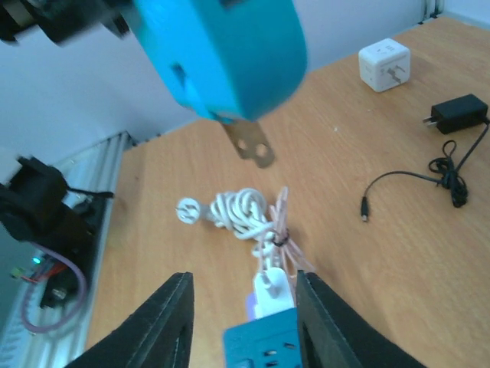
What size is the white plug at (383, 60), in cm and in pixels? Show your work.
Actual size: about 7.3 cm
Opposite edges: (377, 43), (394, 86)
Size in the image = sqrt((394 - 377)^2 + (86 - 43)^2) = 46 px
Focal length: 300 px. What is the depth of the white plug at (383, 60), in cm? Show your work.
Distance = focal length * actual size / size in the image = 300 * 7.3 / 46 = 47.6 cm
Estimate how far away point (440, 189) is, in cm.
32.9
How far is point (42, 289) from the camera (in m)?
0.42
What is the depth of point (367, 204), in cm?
34.4
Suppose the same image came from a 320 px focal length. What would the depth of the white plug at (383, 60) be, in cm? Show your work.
Distance = focal length * actual size / size in the image = 320 * 7.3 / 46 = 50.8 cm
